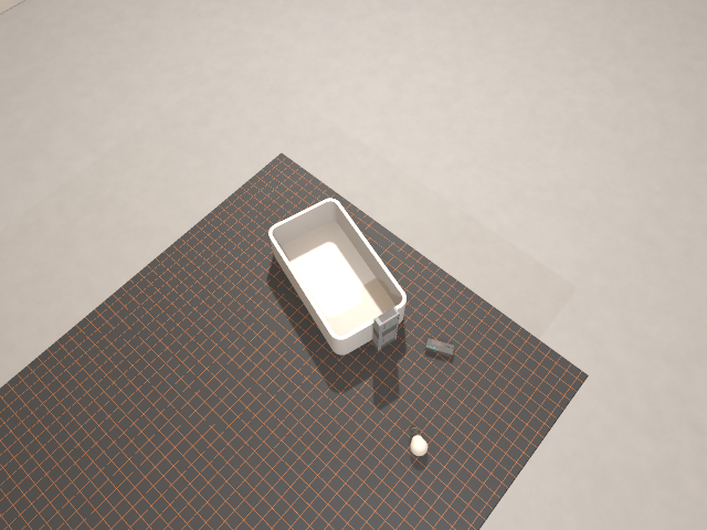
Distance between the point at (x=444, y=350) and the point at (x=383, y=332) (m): 0.130 meters
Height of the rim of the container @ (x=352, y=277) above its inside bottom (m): 0.072 meters
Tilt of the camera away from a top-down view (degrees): 29 degrees
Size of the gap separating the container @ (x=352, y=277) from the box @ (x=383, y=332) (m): 0.007 meters
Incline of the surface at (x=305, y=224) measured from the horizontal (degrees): 90 degrees
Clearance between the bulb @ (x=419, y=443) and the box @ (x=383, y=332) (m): 0.157 meters
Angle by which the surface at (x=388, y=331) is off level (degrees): 90 degrees
